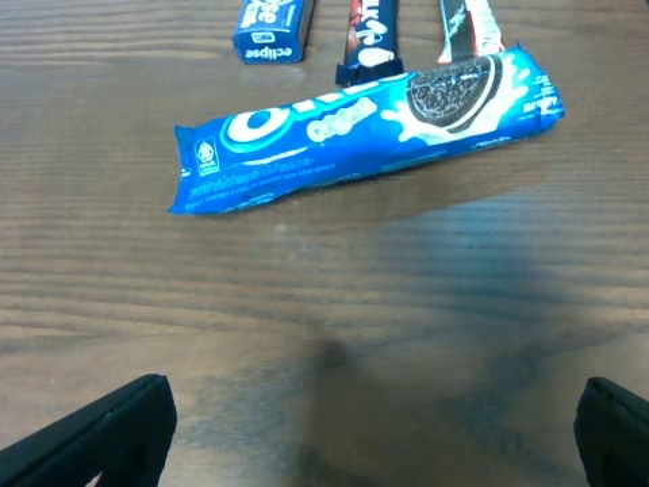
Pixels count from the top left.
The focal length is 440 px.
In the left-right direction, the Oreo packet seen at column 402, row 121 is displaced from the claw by 1.4 centimeters right.
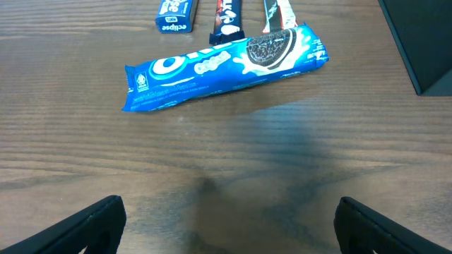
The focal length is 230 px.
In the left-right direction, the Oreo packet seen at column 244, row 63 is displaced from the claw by 1.4 centimeters right.
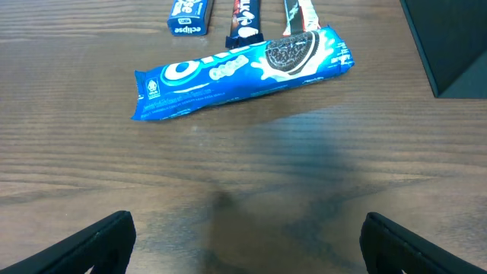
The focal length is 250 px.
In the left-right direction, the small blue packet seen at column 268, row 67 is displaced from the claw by 1.9 centimeters right.
